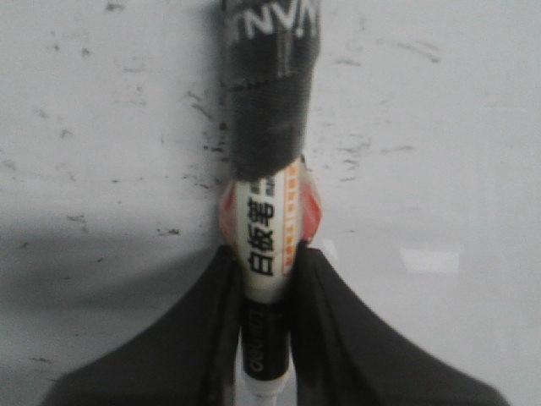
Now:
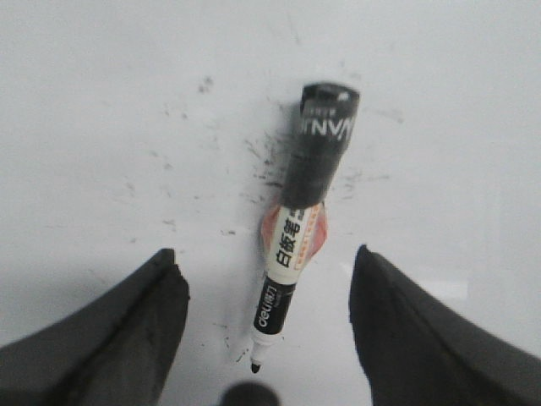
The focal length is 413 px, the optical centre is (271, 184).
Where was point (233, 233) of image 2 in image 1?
[177, 232]
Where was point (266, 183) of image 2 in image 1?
[224, 159]
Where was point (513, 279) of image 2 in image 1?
out of view
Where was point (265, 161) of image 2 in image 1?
[221, 125]
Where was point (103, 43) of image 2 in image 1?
out of view
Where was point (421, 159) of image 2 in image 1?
[459, 121]
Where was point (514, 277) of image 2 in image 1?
out of view
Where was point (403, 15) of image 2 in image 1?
out of view
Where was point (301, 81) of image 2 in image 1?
out of view
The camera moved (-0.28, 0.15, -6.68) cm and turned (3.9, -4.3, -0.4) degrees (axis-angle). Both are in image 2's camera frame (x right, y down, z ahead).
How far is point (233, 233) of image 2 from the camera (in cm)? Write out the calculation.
Same point in image 1: (177, 232)
Lens distortion: small
With the camera's turn undone = (177, 232) rotated by (-3.9, 4.3, 0.4) degrees = (208, 259)
Parallax in y = 259 − 233 = 26 px
Pixels from centre = 259 − 184 = 75 px
Depth = (focal length × move down − pixels from centre × move ahead) ÷ parallax = (413 × 0.15 − 75 × (-6.68)) ÷ 26 = (61.95 − (-501)) ÷ 26 = 562.95 ÷ 26 = 21.7 cm
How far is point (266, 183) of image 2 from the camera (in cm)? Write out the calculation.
Same point in image 1: (224, 159)
Lens distortion: small
With the camera's turn undone = (224, 159) rotated by (-3.9, 4.3, 0.4) degrees = (255, 187)
Parallax in x = 255 − 266 = -11 px
Pixels from centre = 255 − 271 = -16 px
Depth = (focal length × move right − pixels from centre × move ahead) ÷ parallax = (413 × (-0.28) − (-16) × (-6.68)) ÷ (-11) = (-115.64 − 106.88) ÷ (-11) = -222.52 ÷ (-11) = 20.2 cm
